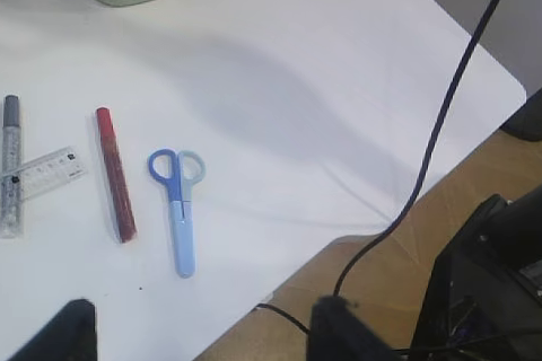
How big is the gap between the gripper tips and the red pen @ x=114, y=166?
36.2 cm.
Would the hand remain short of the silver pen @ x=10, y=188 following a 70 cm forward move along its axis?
No.
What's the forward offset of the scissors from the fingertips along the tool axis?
35.7 cm.
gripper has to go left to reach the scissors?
Yes.
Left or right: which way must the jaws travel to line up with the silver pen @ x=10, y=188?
Left.
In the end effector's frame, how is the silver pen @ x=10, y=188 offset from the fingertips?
Left by 14.6 cm, down by 8.0 cm and forward by 30.0 cm.
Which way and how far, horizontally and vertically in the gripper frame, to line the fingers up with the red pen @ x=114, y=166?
Left by 7.2 cm and down by 7.7 cm.
